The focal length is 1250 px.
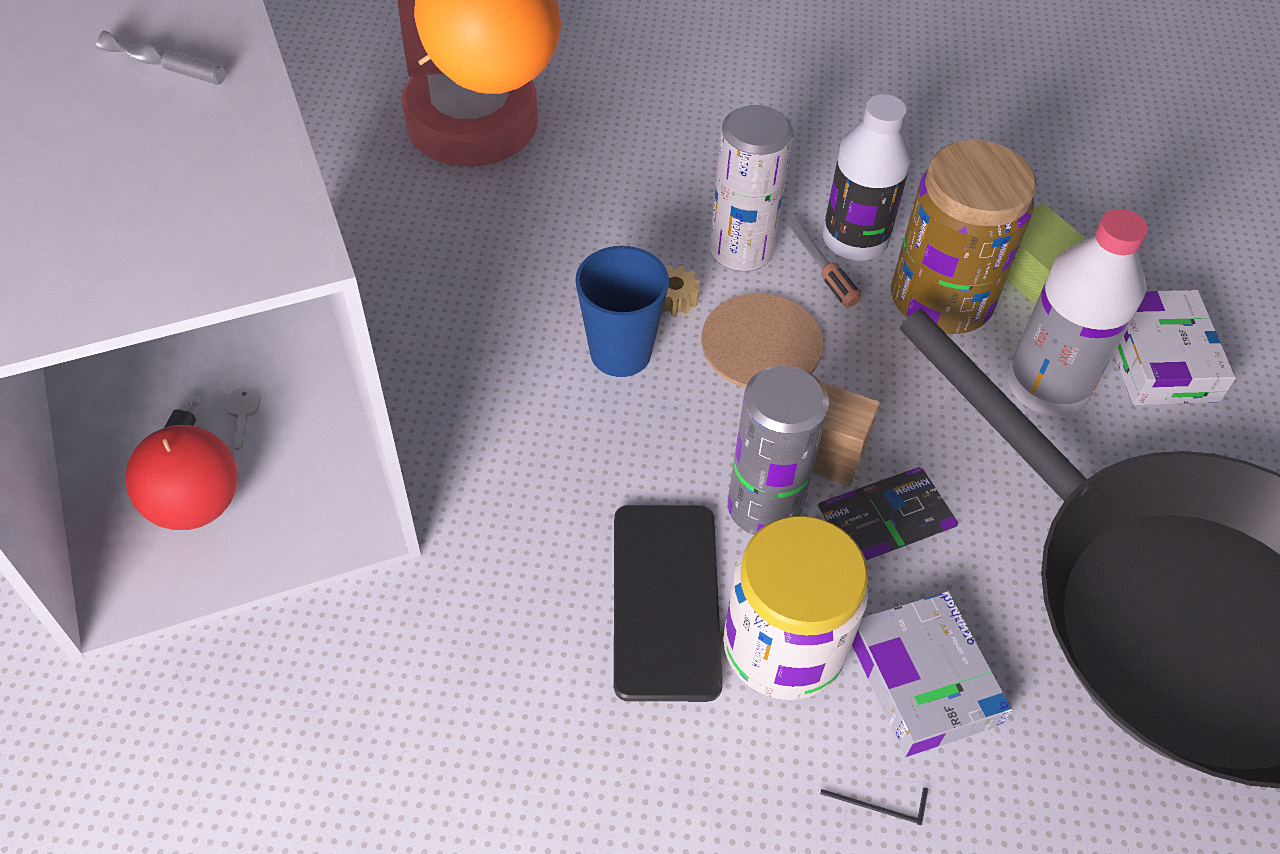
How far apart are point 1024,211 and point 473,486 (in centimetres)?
43.9

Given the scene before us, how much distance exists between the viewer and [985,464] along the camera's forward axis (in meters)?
0.914

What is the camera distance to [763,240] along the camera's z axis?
0.989 m

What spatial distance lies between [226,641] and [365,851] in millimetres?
173

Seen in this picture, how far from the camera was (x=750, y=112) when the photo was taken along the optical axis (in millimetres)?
931

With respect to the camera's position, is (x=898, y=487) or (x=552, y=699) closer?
(x=552, y=699)

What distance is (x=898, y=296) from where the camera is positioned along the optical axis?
3.231ft

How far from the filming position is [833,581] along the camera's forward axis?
2.411ft

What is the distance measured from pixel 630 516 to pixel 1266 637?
0.433 meters

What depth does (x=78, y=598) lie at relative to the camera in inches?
32.42

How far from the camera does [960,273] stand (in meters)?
0.922

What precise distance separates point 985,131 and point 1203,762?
0.589 metres

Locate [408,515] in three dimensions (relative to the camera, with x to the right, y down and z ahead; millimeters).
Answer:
(-151, 58, 813)

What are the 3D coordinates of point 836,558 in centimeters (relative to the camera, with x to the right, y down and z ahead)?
(11.7, 7.8, 74.4)

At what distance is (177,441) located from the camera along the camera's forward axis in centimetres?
82.0

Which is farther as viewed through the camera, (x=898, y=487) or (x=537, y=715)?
(x=898, y=487)

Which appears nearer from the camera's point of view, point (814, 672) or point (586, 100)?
point (814, 672)
